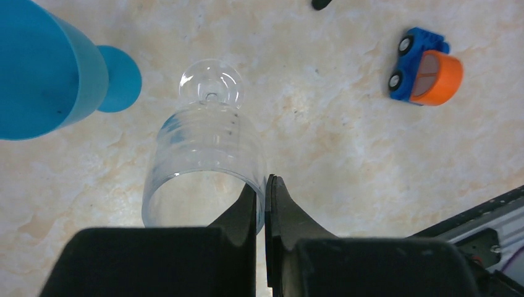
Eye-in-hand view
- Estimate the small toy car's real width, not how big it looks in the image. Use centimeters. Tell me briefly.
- I'd estimate 8.1 centimetres.
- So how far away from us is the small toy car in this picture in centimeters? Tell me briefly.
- Roughly 32.3 centimetres from the viewpoint.
